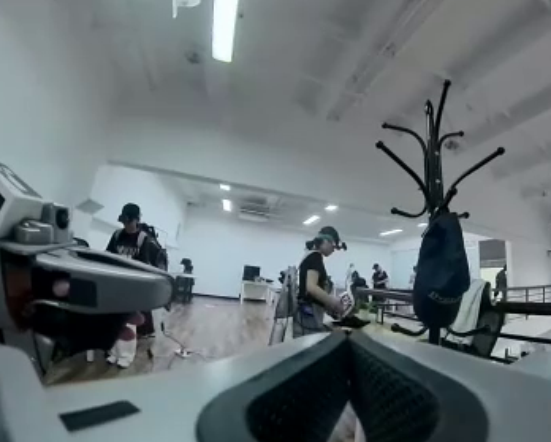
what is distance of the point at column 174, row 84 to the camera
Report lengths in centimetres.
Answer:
307.5 cm
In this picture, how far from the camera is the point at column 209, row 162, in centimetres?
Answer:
326.5 cm
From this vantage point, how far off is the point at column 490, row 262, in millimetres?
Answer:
4296 mm
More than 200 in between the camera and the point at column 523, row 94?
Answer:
no
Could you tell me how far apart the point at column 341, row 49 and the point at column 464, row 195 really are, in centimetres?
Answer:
336.2 cm
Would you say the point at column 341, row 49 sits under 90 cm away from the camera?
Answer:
no
